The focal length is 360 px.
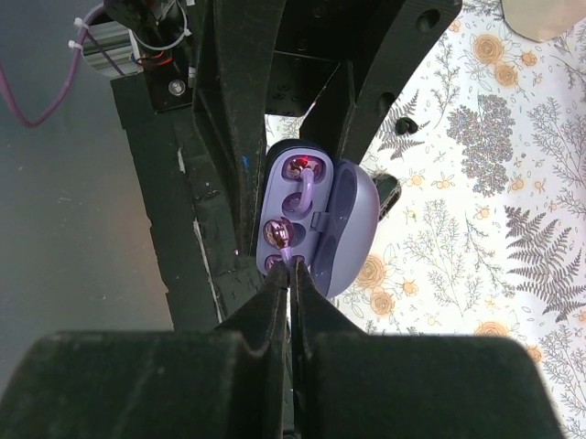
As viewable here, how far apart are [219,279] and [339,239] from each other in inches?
12.33

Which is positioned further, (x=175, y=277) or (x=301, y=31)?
(x=175, y=277)

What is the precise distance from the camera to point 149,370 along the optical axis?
0.103 ft

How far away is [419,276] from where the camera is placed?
0.44 meters

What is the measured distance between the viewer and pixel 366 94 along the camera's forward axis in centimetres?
13.9

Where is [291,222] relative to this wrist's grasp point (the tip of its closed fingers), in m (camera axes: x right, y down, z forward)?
(0.001, -0.019, 0.005)

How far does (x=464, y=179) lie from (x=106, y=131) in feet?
1.46

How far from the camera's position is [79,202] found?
428 mm

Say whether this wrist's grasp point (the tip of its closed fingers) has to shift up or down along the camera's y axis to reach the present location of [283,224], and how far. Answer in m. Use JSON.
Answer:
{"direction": "up", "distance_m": 0.019}

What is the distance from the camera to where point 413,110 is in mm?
451

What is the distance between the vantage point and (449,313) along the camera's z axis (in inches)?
17.15

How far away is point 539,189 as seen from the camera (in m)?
0.45

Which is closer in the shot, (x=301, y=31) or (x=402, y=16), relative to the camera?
(x=402, y=16)

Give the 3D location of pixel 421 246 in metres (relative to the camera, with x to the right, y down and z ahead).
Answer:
(0.157, 0.028, 0.440)

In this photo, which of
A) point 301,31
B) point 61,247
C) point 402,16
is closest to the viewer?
point 402,16

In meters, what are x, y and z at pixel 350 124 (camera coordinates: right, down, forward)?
(0.023, -0.040, 0.145)

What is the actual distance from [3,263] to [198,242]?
0.758 feet

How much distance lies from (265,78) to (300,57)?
0.04 metres

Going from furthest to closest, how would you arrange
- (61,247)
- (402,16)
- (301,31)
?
1. (61,247)
2. (301,31)
3. (402,16)

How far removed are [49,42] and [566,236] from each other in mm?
688

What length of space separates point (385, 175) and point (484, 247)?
15.5 centimetres

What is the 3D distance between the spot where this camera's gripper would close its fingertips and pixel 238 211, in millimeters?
34

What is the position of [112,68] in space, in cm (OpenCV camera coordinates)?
(-22.4, -19.2, 44.0)

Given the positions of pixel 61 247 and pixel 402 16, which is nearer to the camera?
pixel 402 16

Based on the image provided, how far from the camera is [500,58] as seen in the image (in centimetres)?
46.0

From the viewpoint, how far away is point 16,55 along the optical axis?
1.432 ft

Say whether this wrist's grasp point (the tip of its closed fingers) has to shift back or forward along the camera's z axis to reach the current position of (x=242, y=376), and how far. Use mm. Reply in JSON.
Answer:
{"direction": "back", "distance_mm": 108}
